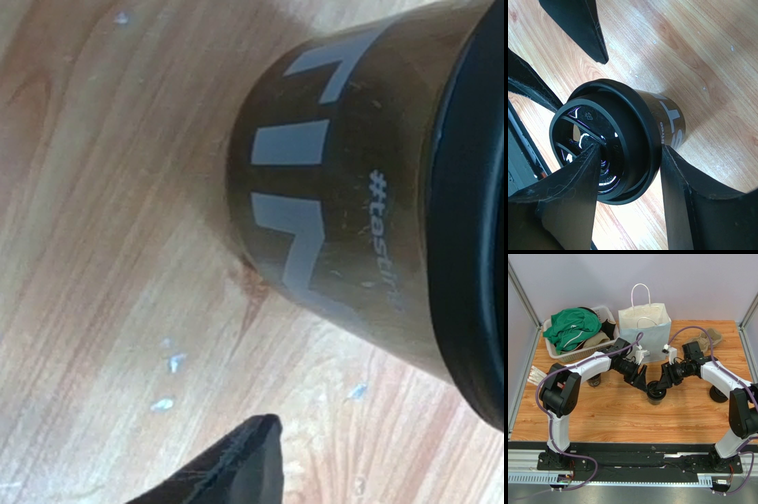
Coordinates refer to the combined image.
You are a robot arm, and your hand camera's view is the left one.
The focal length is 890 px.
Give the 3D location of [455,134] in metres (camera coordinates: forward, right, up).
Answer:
(0.117, 0.027, 0.016)

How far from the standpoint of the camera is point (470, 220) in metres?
0.115

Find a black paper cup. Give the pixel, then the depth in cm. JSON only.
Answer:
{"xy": [339, 202], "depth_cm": 15.2}

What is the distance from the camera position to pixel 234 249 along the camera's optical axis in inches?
8.33

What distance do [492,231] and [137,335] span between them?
0.106 m

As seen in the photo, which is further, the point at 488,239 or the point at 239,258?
the point at 239,258

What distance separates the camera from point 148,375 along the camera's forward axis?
205mm

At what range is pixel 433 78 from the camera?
132 mm

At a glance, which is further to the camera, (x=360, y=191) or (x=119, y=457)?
(x=119, y=457)

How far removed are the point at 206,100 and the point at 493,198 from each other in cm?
10.2

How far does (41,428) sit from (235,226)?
0.060 metres

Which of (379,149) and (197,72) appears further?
(197,72)

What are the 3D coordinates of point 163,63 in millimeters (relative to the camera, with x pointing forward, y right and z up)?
(199, -17, 39)

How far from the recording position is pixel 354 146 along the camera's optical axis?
147 mm

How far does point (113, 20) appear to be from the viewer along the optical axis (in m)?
0.193

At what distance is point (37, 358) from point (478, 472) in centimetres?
13.9

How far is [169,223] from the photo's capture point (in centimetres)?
20.3

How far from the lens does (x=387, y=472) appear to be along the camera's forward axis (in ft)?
0.797
